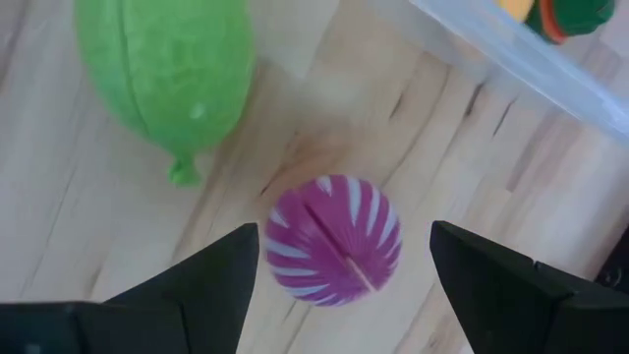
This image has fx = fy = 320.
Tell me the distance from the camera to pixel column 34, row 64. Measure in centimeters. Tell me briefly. 11.3 cm, roughly.
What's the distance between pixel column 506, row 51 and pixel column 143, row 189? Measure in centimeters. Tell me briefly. 13.5 cm
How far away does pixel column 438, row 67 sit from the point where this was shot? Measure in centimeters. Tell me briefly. Estimated at 14.9 cm.
